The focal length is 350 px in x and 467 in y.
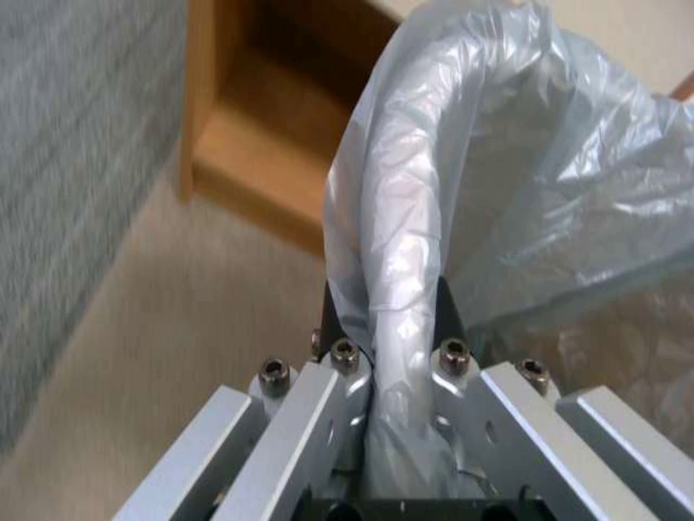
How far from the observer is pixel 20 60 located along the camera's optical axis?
1.415 ft

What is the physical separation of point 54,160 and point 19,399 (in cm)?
20.6

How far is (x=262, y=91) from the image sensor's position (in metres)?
0.481

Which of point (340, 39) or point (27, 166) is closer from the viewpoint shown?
point (27, 166)

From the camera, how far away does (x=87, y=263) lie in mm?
371

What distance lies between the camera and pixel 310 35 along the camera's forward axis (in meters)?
0.581

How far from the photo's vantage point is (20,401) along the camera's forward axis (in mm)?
305

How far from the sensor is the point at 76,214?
15.22 inches

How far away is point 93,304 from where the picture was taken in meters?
0.357

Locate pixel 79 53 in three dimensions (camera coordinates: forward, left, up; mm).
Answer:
(469, 358, 207)

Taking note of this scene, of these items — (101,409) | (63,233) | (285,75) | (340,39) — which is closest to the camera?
(101,409)

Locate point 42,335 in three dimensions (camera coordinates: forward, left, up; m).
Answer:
(0.331, 0.287, -0.053)

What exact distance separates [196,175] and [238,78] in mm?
124

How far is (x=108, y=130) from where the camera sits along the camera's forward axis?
1.451 feet

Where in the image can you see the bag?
(393, 289)

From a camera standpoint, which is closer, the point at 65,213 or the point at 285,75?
the point at 65,213

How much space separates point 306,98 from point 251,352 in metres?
0.286

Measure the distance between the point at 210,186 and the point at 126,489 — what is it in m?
0.249
